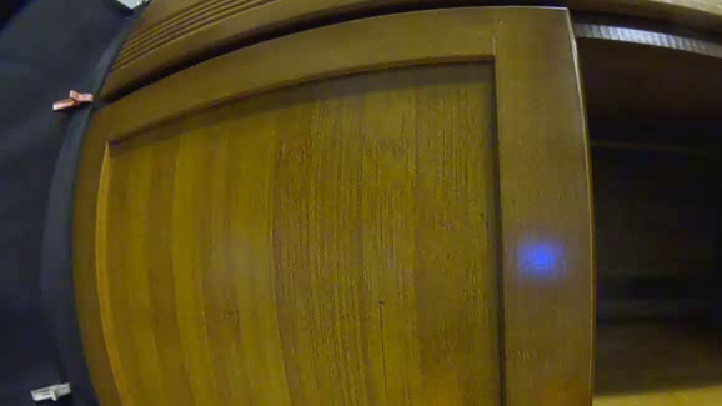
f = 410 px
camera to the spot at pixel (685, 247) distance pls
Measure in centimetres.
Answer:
39.8 centimetres.
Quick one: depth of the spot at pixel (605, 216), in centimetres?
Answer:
44.0 centimetres.
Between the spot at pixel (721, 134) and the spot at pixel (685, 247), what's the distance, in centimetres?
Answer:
19.6 centimetres.
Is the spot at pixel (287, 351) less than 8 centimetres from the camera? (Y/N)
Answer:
N.
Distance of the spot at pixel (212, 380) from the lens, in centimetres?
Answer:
17.3 centimetres.
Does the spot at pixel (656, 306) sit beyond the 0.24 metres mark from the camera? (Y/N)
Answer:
Y.
